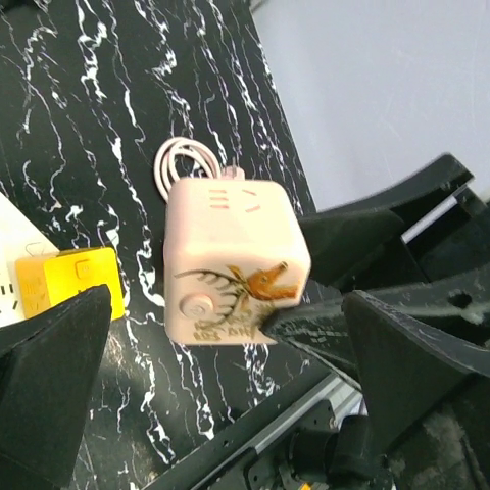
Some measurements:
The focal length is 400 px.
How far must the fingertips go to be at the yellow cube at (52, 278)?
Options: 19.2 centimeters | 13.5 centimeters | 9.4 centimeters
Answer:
19.2 centimeters
